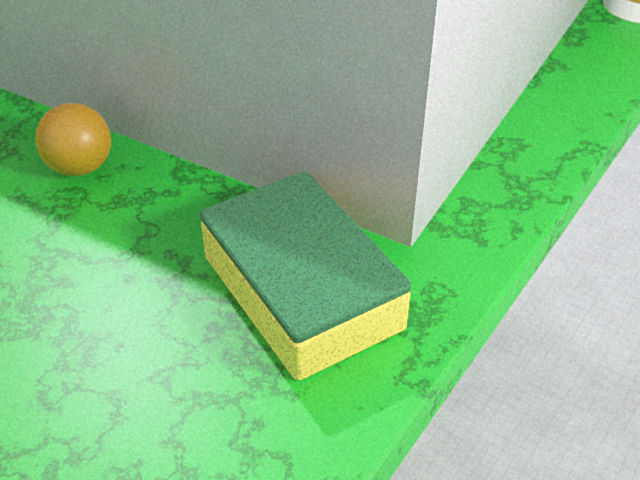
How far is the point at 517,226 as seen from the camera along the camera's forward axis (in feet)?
1.622

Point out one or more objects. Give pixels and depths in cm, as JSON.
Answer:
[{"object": "sponge", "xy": [305, 273], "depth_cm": 42.0}]

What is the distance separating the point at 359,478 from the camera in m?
0.378

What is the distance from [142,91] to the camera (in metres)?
0.518

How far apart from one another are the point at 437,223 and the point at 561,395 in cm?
90.2

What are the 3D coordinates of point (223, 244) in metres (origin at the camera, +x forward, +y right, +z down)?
(0.435, -0.048, 0.002)

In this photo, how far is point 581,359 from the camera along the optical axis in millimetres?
1362

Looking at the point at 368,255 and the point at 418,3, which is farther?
the point at 368,255

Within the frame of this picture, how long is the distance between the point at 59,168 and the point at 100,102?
6.1cm

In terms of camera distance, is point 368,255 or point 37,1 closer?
point 368,255

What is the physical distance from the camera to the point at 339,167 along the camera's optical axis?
1.549 feet

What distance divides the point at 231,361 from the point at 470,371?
971 millimetres

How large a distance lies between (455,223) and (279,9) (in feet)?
0.519

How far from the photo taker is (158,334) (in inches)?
17.16

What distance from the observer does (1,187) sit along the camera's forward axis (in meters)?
0.517

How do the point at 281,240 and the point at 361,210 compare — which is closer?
the point at 281,240

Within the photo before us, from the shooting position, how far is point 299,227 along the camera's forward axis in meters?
0.443

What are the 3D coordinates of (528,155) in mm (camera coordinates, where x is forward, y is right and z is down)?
(541, 130, -53)
